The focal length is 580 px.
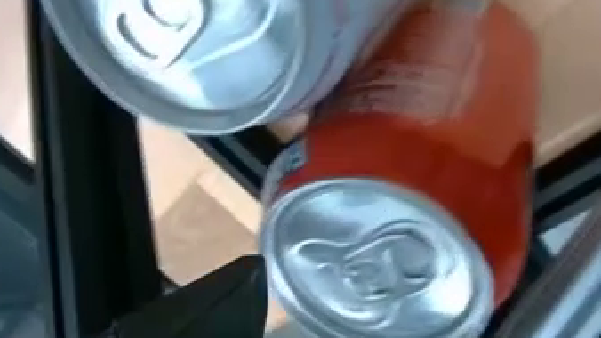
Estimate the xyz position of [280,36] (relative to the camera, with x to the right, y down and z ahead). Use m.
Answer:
(-0.004, -0.027, 0.119)

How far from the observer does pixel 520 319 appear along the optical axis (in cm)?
18.9

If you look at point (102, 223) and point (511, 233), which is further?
point (102, 223)

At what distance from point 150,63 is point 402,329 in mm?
86

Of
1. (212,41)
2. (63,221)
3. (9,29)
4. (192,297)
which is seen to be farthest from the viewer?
(9,29)

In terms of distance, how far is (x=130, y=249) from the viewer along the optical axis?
15.6 centimetres

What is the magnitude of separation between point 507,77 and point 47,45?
0.422 ft

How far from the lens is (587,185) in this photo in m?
0.227

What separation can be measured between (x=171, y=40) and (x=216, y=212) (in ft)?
0.706

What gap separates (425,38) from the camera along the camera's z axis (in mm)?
171

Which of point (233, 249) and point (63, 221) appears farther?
point (233, 249)

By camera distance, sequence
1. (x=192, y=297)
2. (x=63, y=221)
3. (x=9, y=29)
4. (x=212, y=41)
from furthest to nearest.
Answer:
(x=9, y=29) → (x=63, y=221) → (x=212, y=41) → (x=192, y=297)

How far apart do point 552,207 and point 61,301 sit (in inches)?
7.52

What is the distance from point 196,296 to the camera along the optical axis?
0.287ft

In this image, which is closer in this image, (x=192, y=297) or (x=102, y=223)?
(x=192, y=297)

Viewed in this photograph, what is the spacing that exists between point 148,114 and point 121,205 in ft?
0.107

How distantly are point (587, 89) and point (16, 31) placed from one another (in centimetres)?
27.2

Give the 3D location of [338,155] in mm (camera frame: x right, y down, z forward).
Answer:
(9, -3, 135)

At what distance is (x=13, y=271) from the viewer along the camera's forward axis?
6.254 feet

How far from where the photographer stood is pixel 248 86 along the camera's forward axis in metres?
0.127

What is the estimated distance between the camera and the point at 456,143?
135 millimetres

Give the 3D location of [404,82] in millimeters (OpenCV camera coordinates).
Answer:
(28, -23, 151)

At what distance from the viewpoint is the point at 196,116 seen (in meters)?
0.136
